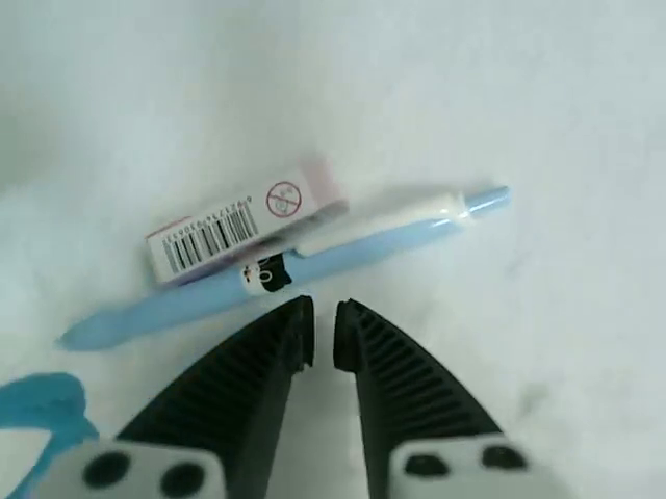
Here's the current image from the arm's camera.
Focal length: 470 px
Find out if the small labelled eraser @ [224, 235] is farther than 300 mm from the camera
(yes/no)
no
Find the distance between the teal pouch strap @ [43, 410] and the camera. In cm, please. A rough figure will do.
About 16 cm.
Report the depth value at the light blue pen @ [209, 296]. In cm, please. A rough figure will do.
The depth is 15 cm.
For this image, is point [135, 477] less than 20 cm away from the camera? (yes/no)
yes
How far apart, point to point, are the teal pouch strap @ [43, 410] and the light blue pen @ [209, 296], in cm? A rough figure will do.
Roughly 8 cm in a straight line.
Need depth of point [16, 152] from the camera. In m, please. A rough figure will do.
Close to 0.18 m.
